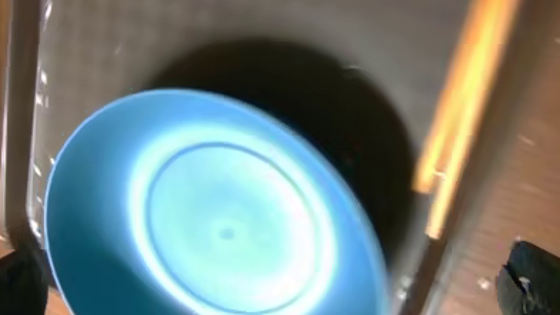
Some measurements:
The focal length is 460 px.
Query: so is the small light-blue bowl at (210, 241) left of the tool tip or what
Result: yes
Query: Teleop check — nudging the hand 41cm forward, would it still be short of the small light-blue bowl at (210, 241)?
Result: no
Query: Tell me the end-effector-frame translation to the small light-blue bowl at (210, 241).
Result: left by 3.7cm, down by 12.8cm, forward by 16.7cm
